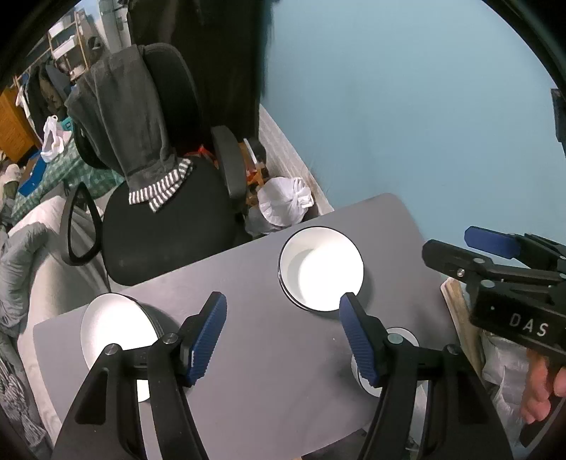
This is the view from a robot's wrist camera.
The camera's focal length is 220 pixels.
depth of point (294, 371)
I need it in meters. Just the number.
Answer: 0.290
How far does the camera sit from point (372, 308) in meters? Just the number.
Answer: 0.336
Say the depth of point (201, 147). I need it in meters. Just the number.
Answer: 0.996
Of point (344, 196) and point (398, 272), which one is farther from the camera?
Answer: point (344, 196)
How far apart, point to point, are point (344, 196) and point (372, 308) in meters? Just the number.
Answer: 0.393
What distance is point (394, 236) from the camera at in meters? Just the number.
Answer: 0.390
